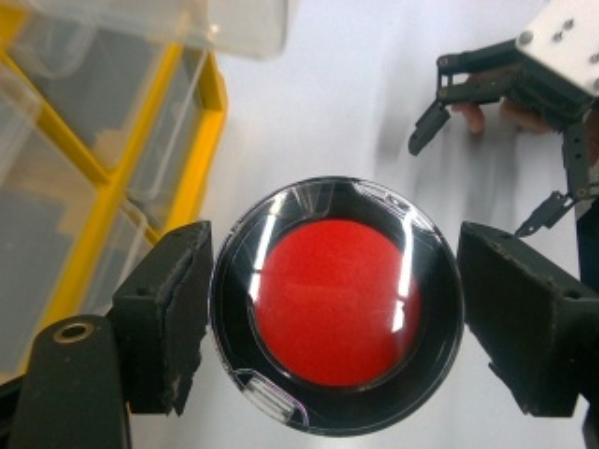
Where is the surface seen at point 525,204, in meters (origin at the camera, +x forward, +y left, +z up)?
(0.337, -0.188, 0.016)

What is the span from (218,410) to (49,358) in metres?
0.242

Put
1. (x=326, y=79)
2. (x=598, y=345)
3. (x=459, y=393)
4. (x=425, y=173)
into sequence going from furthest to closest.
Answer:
1. (x=326, y=79)
2. (x=425, y=173)
3. (x=459, y=393)
4. (x=598, y=345)

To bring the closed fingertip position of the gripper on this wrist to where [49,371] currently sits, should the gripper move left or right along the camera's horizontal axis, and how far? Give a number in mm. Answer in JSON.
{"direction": "left", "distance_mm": 43}

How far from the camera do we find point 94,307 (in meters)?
0.198

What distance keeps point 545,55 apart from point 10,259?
0.891 ft

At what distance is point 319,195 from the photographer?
0.292 feet

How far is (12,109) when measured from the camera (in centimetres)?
12.7

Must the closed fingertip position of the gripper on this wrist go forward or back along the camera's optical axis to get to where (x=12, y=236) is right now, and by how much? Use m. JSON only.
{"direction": "forward", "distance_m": 0.029}

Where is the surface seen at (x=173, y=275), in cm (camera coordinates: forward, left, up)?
(7.3, 2.3, -0.9)

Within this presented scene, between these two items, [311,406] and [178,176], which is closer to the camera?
[311,406]

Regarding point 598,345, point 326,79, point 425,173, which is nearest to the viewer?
point 598,345

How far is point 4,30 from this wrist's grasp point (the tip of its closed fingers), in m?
0.116

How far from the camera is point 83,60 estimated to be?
0.155 meters

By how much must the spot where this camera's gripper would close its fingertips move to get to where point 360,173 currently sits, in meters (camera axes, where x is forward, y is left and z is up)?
(0.230, -0.042, 0.051)

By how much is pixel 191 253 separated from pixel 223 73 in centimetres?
33.1

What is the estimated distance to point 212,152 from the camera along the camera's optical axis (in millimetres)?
328

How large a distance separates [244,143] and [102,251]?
0.180 metres

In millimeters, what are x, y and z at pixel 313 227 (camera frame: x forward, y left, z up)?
(88, -3, -1)

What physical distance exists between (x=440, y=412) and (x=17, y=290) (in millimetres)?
261

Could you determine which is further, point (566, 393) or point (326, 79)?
point (326, 79)

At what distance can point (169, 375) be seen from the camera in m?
0.069

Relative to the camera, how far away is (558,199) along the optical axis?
26.0 centimetres

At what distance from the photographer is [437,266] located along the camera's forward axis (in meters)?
0.085

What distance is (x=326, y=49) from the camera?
1.279 feet

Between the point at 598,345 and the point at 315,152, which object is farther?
the point at 315,152

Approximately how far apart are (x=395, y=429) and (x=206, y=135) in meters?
0.257
